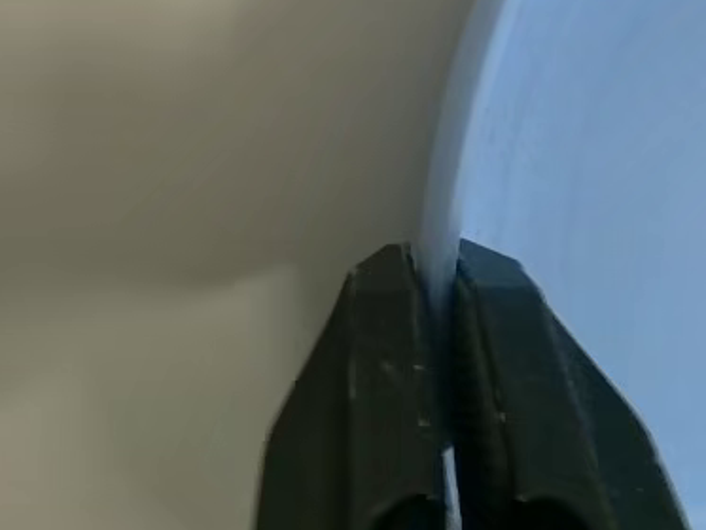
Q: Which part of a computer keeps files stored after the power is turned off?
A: The storage drive, such as an SSD
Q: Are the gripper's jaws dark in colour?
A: Yes, they are dark.
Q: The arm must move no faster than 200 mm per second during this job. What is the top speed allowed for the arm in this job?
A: The arm may move at up to 200 mm per second.
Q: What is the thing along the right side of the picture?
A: A smooth light blue item with a curved rim, like a dish
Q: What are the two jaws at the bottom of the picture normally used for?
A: Gripping and holding things
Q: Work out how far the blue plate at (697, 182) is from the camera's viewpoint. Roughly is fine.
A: Around 5 in.
